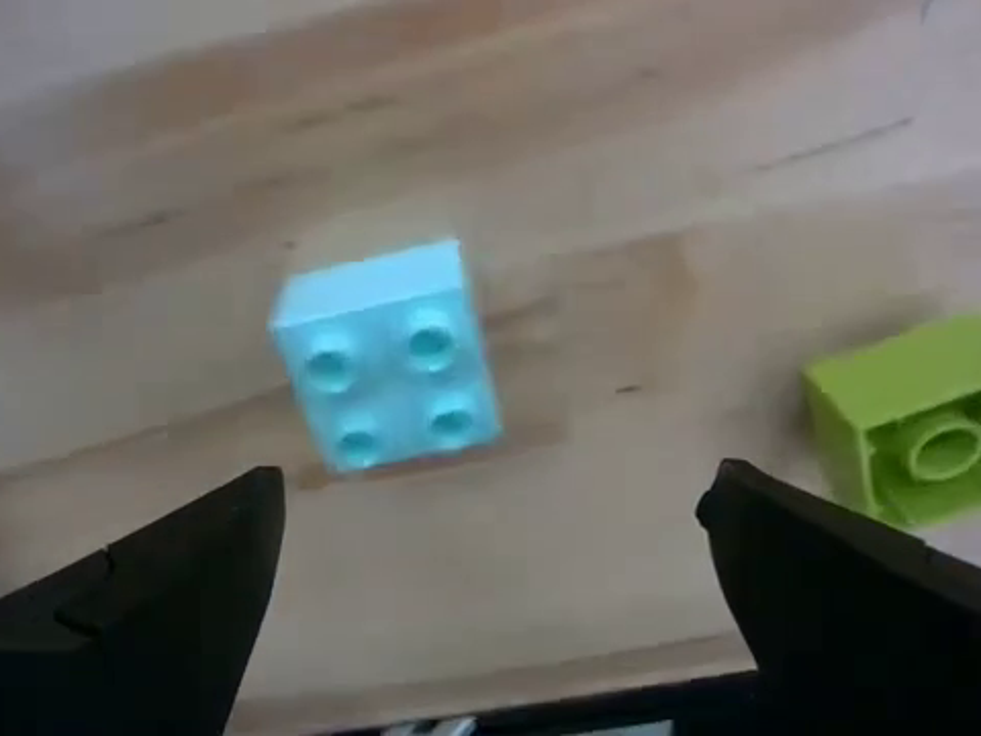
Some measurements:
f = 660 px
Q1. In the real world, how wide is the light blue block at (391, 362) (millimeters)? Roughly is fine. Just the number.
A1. 32

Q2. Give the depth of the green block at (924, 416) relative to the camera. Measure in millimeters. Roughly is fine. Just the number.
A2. 119

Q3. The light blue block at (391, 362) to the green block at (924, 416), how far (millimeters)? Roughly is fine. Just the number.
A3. 97

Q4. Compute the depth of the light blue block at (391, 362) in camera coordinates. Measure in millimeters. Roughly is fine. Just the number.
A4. 108

